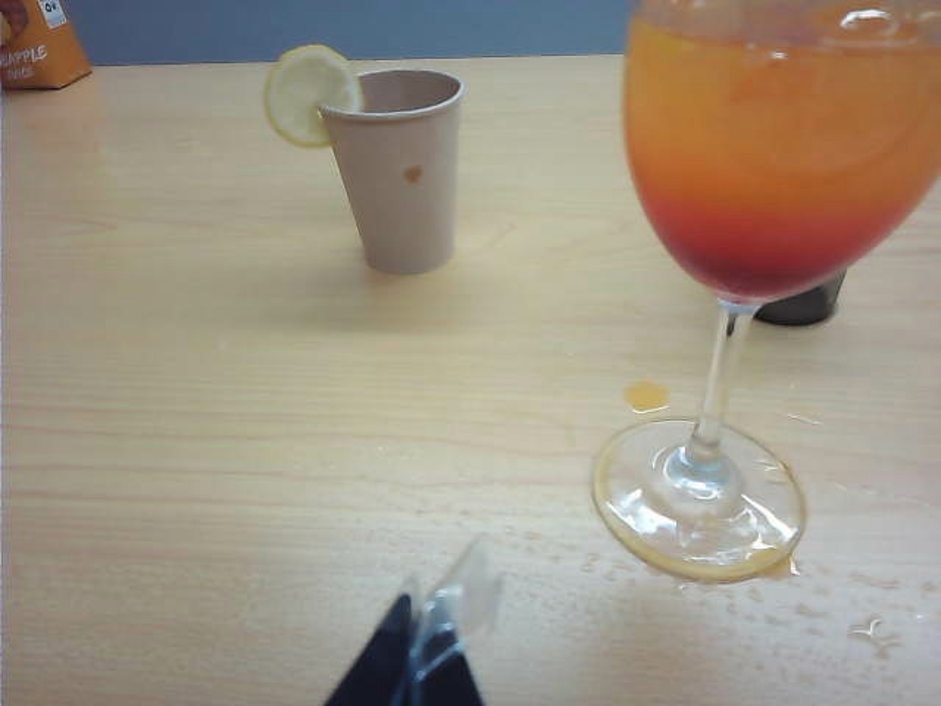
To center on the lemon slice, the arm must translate left.
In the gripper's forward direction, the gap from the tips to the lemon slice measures 284 millimetres.
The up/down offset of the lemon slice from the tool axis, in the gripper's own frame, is 40 millimetres up.
